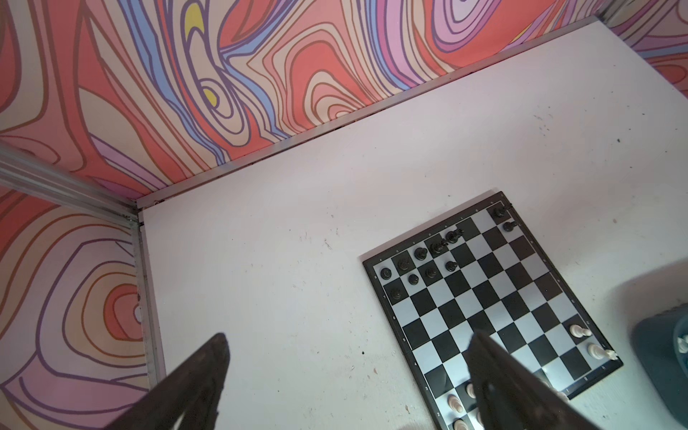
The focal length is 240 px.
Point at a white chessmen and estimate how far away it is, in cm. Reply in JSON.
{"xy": [598, 353], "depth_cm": 34.3}
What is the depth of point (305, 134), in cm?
52.4
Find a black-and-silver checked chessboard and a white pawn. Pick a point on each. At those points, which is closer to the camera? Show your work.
Black-and-silver checked chessboard: pixel (505, 294), depth ≈ 38.1 cm
White pawn: pixel (455, 404), depth ≈ 33.0 cm
Compare the depths: 33.0 < 38.1
Closer to the camera: white pawn
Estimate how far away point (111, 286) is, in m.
0.418
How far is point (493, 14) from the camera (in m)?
0.486
